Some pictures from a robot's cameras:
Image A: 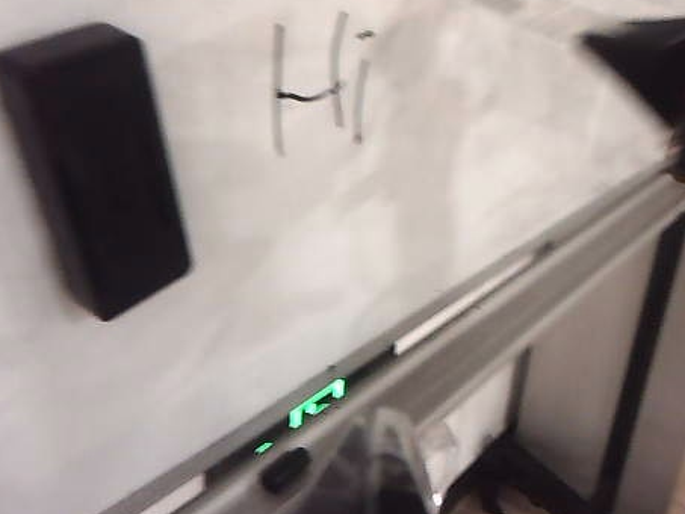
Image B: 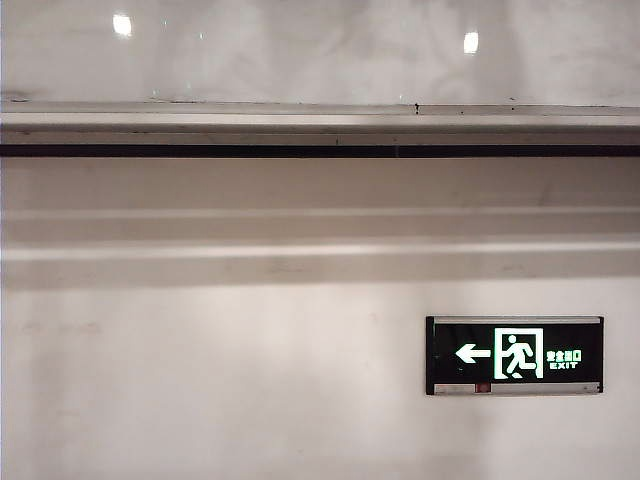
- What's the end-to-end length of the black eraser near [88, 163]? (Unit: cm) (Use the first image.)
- 12.5 cm
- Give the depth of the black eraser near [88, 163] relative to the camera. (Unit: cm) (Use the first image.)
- 27.6 cm
